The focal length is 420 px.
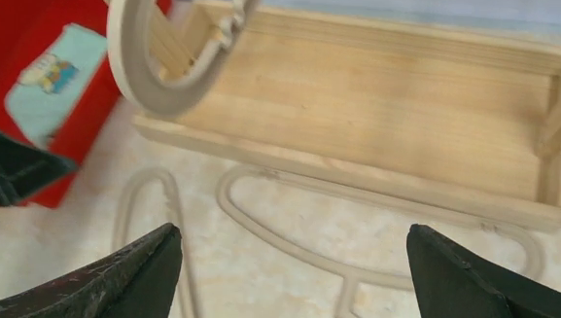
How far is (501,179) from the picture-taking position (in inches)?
20.05

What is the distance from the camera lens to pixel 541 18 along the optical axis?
60.8 cm

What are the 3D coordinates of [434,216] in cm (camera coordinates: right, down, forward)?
(19.3, 7.2, 51.2)

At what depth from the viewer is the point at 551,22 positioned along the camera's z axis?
606 mm

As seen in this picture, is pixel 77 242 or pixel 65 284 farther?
pixel 77 242

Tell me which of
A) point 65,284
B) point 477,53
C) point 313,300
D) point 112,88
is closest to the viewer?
point 65,284

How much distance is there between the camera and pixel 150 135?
62.5 cm

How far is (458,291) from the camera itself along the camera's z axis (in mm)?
100

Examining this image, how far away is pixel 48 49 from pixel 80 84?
136 mm

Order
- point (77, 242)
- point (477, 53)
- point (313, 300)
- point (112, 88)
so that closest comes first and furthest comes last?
1. point (313, 300)
2. point (477, 53)
3. point (77, 242)
4. point (112, 88)

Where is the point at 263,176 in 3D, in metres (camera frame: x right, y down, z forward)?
(-0.022, 0.025, 0.587)

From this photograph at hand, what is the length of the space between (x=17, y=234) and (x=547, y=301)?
2.345 feet

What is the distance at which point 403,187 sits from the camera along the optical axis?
0.49m

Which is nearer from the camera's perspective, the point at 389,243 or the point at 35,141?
the point at 389,243

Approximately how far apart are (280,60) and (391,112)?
0.631 feet

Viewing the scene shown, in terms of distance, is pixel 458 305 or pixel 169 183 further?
pixel 169 183

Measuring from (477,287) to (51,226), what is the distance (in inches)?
26.10

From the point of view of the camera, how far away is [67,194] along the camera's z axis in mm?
646

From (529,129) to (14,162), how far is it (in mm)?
593

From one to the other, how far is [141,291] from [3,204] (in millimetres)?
373

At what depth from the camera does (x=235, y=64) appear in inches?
26.46

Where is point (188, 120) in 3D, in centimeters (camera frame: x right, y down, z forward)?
(-13.8, -5.8, 64.8)

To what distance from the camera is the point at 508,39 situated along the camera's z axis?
0.54 meters
